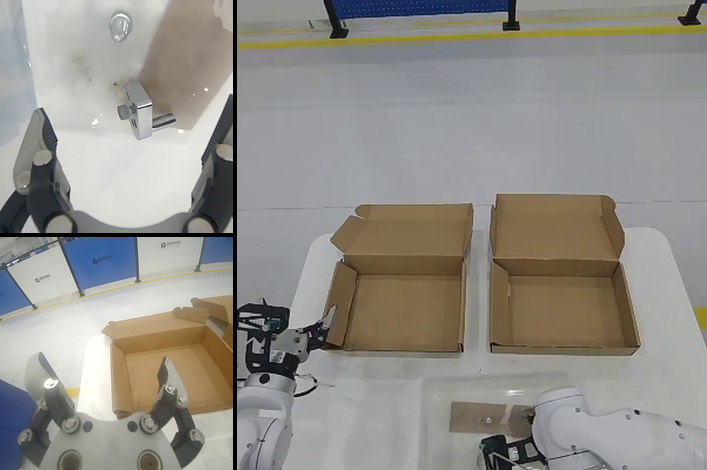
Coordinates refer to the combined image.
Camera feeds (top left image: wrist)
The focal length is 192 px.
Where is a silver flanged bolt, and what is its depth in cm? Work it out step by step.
Pixel: (119, 25)
Endpoints: (117, 13), (124, 40)
Size in the image = √((124 − 117)² + (40 − 13)²) = 28 px
True size ≈ 1.6 cm
Distance from the camera = focal length × true size / size in the image = 192 × 1.6 / 28 = 11.0 cm
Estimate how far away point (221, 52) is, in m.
0.123
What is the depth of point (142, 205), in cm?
29.0
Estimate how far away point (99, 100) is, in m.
0.146
